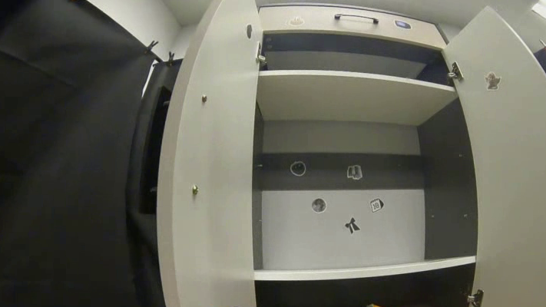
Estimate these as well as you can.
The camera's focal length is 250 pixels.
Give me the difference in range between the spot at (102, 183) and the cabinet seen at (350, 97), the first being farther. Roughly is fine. 13cm.
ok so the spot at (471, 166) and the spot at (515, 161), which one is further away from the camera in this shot The spot at (471, 166).
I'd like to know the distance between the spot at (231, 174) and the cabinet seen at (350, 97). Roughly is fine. 40cm.
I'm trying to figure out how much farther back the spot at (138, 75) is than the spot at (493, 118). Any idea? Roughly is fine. 62cm.
